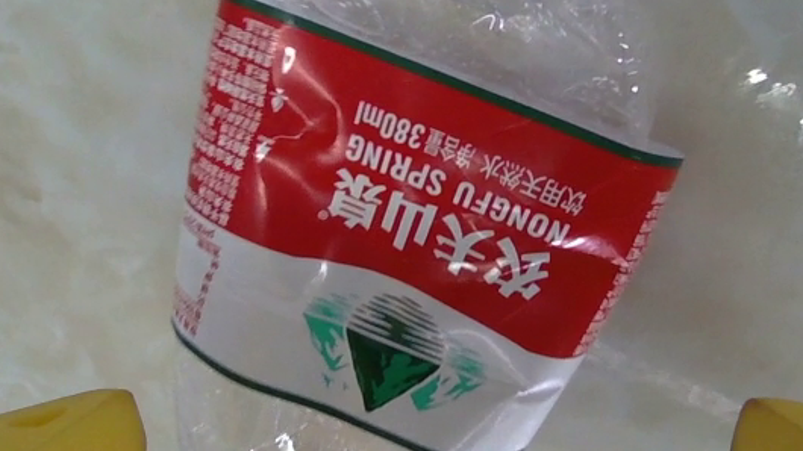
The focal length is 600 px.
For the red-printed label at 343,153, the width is 3.5 cm.
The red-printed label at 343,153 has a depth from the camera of 9.9 cm.
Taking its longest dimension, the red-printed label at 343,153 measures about 7.9 cm.
